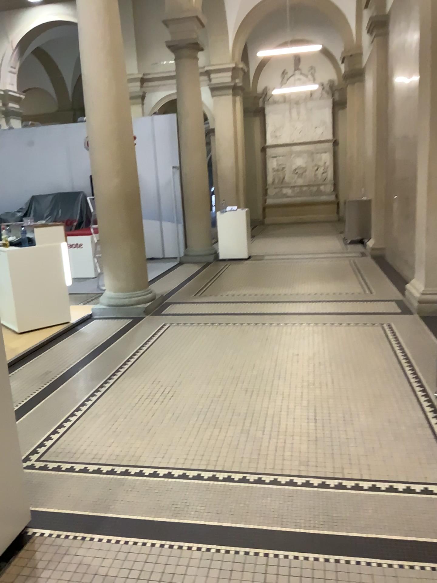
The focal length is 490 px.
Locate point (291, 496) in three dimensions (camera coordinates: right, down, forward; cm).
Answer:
(35, 102, 233)

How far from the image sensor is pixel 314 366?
3.96 metres

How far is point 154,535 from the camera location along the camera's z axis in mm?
2119

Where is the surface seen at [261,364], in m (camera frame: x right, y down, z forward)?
(0.37, 0.67, 4.08)

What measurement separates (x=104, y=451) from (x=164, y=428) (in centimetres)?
41

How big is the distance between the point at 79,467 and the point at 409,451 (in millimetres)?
1813

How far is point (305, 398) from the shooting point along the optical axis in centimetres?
339

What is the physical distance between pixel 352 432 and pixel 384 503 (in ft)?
2.17

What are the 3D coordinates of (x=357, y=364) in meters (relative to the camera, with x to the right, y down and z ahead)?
(1.14, 0.65, 3.95)

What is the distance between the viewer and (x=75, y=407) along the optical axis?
343cm

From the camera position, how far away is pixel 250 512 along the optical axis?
2.23 m

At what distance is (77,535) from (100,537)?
0.11 meters

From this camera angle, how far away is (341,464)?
2.56 metres

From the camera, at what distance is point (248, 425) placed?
10.0ft

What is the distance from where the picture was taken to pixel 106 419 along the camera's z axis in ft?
10.6

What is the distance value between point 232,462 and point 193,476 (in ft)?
0.77

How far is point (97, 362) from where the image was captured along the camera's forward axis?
4.34 metres
